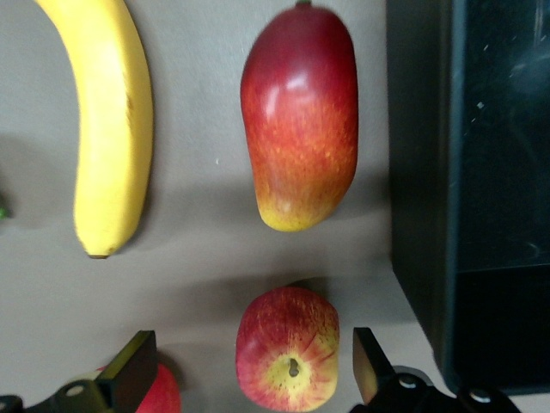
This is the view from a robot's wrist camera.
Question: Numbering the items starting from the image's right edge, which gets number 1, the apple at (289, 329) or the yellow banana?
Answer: The apple

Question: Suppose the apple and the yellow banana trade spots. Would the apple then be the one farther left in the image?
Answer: Yes

